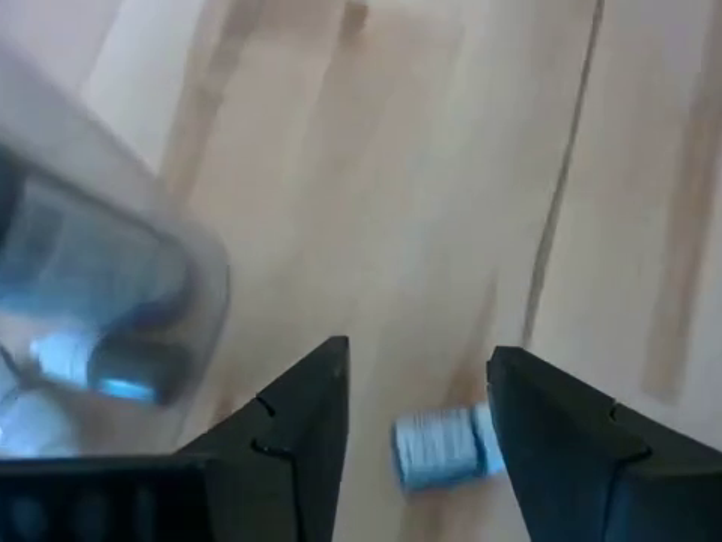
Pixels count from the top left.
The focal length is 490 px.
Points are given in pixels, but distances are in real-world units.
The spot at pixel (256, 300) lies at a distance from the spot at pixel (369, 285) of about 1.6 in.
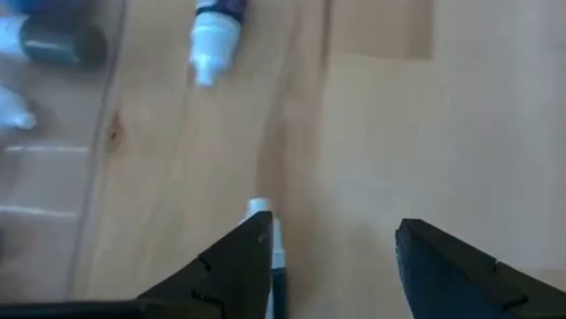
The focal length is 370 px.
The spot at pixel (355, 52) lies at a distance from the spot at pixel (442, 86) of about 1.6 in.
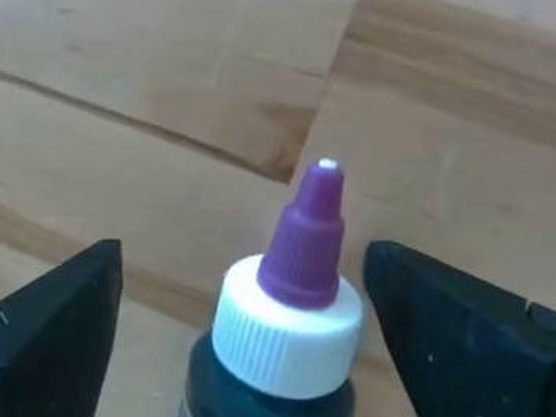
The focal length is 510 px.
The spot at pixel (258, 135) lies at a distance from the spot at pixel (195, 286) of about 1.6 in.
